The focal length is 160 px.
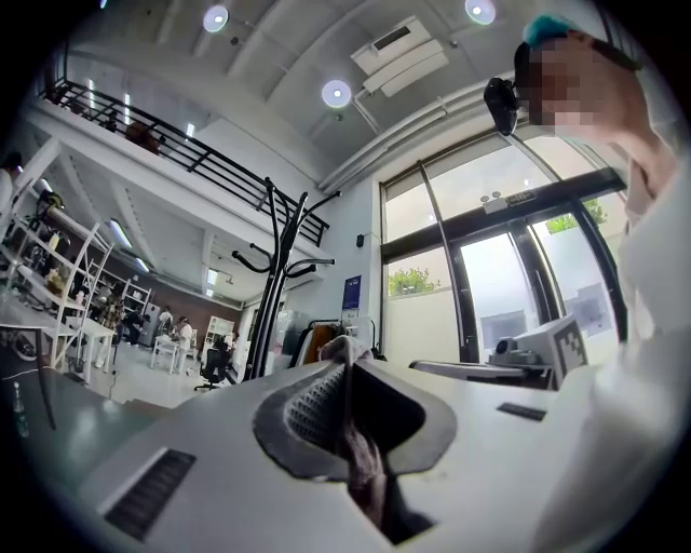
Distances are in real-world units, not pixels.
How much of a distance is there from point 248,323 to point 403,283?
16.976ft

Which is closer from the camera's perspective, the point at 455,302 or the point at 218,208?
the point at 455,302

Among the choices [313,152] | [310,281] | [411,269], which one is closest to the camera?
[411,269]

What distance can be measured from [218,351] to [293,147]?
473.1 centimetres

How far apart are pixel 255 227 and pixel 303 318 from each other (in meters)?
1.517

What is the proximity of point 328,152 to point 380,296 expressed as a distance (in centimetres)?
383.4

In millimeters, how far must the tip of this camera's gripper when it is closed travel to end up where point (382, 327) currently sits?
1957

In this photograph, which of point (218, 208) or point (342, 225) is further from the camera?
point (342, 225)

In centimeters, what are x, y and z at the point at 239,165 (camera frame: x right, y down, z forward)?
(-178.1, -187.8, 208.5)

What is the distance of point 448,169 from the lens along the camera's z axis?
84.13 inches

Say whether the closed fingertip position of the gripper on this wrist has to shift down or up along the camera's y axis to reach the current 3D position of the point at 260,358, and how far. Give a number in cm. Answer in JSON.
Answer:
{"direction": "down", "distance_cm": 14.8}

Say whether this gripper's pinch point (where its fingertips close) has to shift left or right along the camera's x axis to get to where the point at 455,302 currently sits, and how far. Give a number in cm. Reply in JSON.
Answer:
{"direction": "right", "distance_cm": 104.2}

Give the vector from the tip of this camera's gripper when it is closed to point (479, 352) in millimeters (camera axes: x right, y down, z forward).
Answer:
(1163, 598, 1006)

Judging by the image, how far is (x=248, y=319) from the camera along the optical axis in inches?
196.86

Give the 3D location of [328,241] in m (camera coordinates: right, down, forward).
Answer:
(-0.337, -0.711, 3.033)

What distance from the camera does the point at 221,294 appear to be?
16.870ft

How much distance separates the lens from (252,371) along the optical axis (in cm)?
33.2

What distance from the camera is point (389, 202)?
2.887m

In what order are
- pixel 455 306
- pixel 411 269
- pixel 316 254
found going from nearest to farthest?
pixel 455 306 < pixel 411 269 < pixel 316 254

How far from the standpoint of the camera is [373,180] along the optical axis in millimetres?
2862

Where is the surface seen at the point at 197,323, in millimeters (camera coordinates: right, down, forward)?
(-5234, 1574, 4398)

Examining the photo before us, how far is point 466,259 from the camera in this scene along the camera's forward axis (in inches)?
59.16

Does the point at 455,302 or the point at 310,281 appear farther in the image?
the point at 310,281

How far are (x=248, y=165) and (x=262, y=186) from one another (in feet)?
1.703

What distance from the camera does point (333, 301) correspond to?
229.4 centimetres

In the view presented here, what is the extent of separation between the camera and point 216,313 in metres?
4.983

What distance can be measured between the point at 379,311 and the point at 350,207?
2063 millimetres
